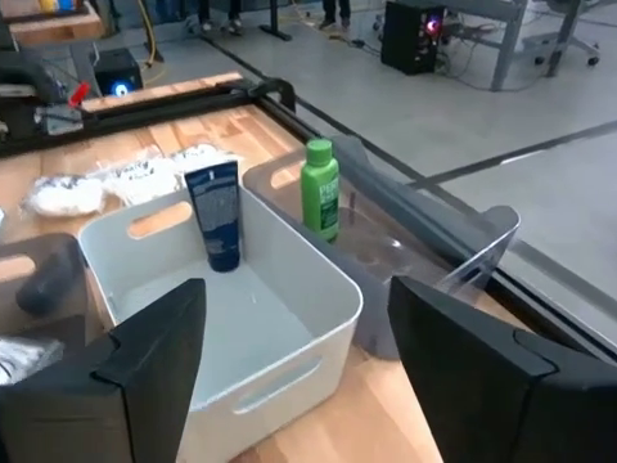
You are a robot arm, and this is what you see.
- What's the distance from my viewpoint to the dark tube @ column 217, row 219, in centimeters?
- about 35.3 centimeters
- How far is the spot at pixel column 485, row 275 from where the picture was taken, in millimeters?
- about 332 millimeters
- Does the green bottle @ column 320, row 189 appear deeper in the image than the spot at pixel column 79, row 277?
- yep
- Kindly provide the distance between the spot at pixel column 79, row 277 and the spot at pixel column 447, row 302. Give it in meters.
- about 0.309 meters
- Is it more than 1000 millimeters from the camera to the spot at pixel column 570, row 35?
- yep
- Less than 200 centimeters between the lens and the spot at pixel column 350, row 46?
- nope
